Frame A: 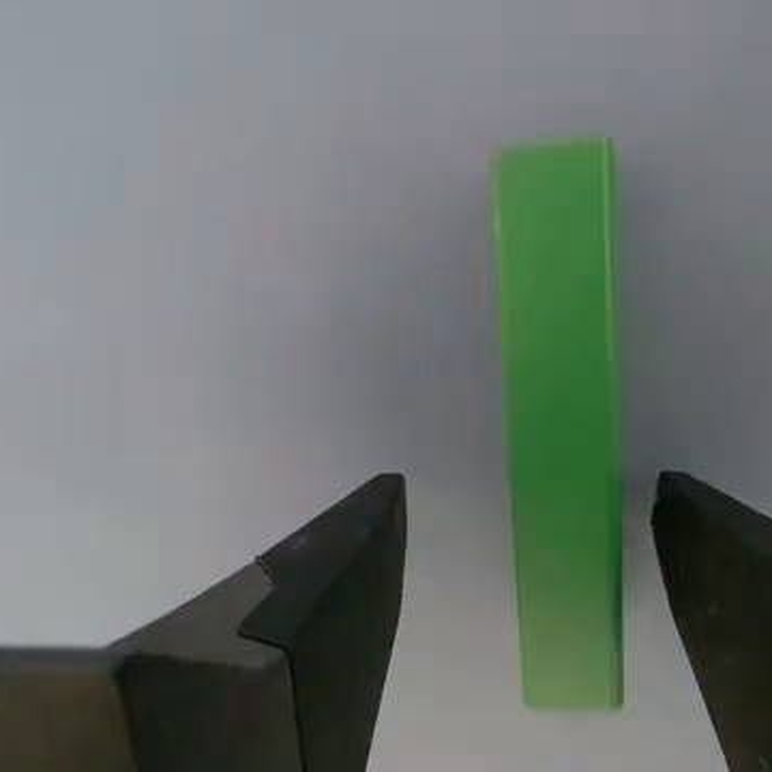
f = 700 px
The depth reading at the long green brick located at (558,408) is 9.2 cm.
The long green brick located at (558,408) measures 1.5 cm across.
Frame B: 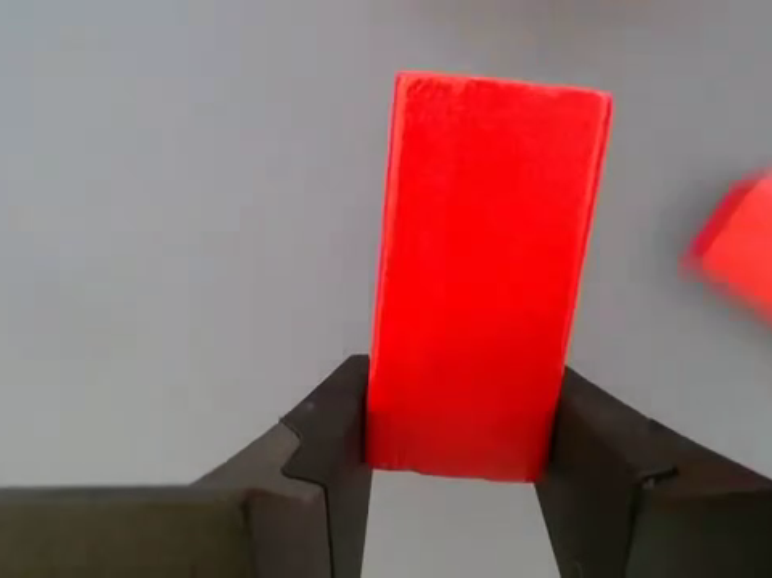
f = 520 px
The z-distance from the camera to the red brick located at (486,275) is 7.8 cm.
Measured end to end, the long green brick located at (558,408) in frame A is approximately 7.9 cm.
